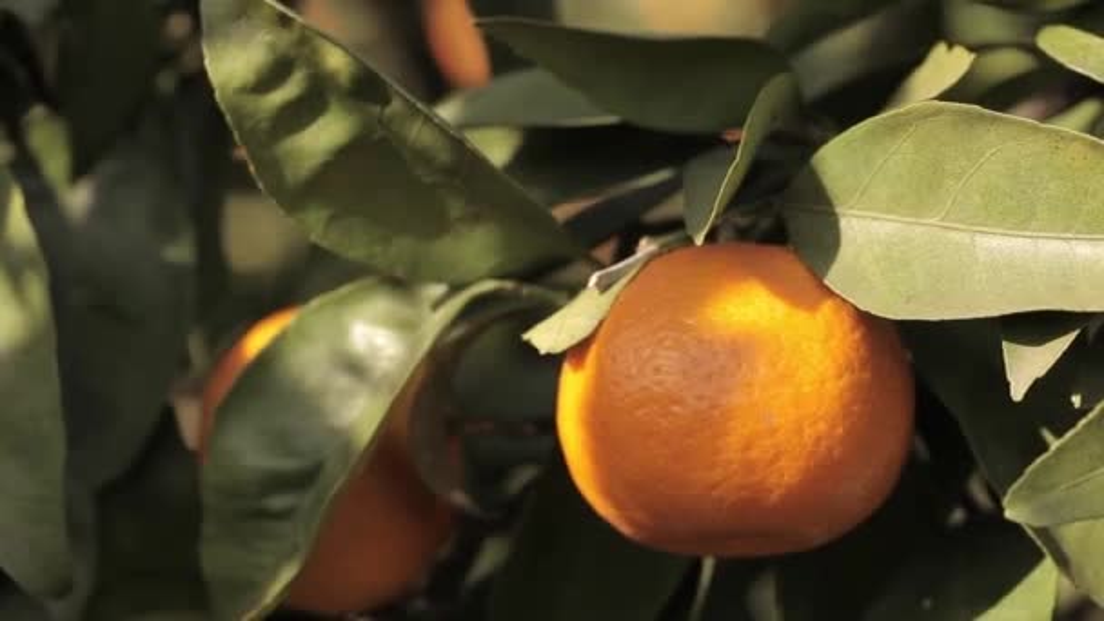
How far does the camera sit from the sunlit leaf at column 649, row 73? 538 millimetres.
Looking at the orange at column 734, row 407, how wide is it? 63 millimetres.
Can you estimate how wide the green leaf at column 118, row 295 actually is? 30 millimetres.
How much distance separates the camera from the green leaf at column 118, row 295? 613 millimetres.
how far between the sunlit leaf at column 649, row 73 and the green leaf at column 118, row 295 141 millimetres.
